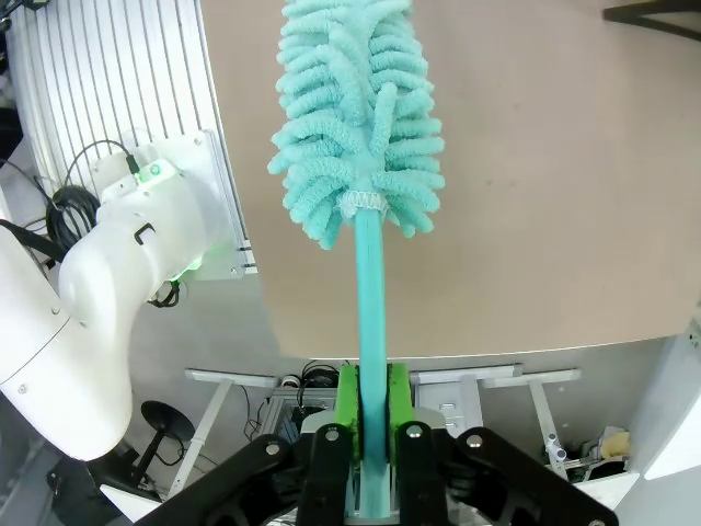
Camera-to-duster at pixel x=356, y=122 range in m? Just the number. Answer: 0.129
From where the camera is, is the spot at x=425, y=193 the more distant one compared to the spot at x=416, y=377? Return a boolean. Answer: False
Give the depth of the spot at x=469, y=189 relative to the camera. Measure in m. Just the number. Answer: 0.375
